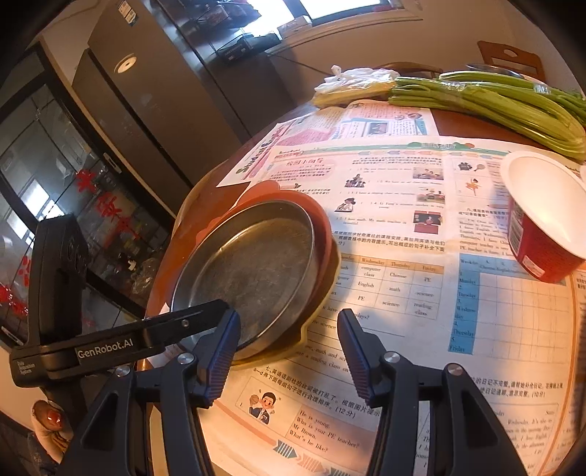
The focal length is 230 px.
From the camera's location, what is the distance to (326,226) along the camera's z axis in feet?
0.495

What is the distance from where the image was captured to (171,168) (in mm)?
1048

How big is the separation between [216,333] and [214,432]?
0.360ft

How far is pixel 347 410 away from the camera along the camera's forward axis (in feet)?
0.355

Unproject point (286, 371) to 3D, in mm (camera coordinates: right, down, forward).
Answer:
(-3, 80, 141)

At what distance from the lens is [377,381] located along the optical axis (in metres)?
0.068

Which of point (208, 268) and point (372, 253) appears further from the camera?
point (208, 268)

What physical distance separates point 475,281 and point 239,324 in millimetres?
156

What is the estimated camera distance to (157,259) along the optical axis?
4.379ft

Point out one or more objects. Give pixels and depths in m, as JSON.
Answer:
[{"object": "metal plate", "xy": [253, 271], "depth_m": 0.178}]

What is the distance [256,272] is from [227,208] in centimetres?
18.3

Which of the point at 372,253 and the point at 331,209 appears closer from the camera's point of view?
the point at 372,253

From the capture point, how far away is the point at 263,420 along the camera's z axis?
123 mm

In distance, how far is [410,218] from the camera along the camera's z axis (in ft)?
0.563

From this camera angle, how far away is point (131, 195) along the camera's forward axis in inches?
50.47

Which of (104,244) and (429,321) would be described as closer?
(429,321)

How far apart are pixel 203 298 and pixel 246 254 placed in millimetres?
57

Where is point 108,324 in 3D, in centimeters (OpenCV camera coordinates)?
(-125.2, 47.0, 111.2)
